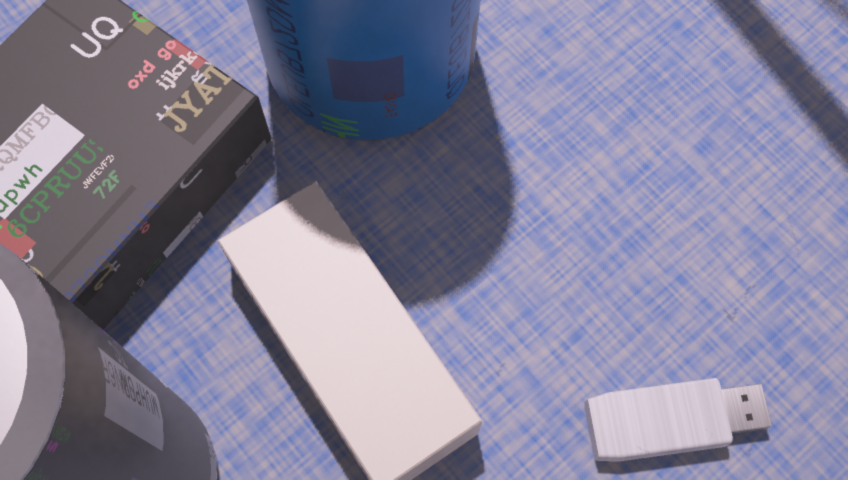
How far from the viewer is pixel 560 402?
285 mm

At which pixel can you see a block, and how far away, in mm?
[350,337], 269 mm

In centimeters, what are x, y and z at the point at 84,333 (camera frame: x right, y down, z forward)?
(-5.8, 1.6, 17.4)

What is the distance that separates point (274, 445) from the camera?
0.281 metres

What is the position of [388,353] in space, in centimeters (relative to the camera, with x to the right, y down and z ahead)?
(-0.9, 3.0, 26.7)

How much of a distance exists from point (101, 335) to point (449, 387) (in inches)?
4.00

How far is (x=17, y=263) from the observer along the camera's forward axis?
0.161 meters

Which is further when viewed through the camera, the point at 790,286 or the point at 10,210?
the point at 790,286

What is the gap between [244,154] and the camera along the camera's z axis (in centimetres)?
30.1

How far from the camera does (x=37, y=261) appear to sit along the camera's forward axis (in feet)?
0.880

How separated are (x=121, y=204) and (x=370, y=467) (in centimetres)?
9.7

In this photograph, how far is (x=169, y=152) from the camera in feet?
0.916

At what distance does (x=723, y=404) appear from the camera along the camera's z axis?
0.277 m

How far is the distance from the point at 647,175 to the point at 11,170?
183 millimetres

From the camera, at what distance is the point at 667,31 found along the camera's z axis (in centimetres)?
32.6

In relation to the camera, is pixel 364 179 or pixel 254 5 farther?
pixel 364 179

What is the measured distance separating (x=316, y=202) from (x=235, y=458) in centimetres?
7.4
